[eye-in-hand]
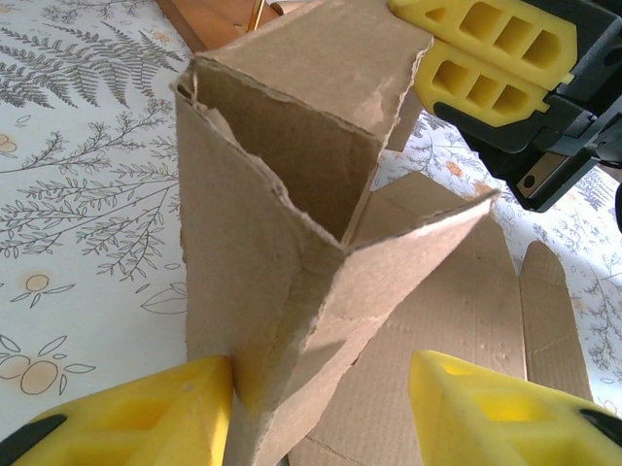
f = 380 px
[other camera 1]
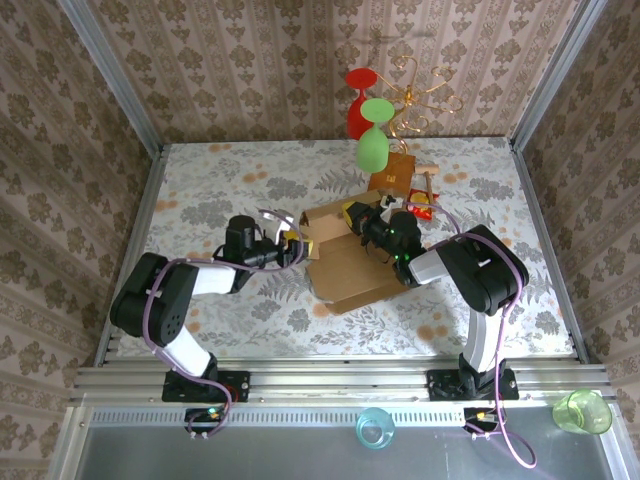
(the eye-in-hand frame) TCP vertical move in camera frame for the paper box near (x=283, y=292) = up
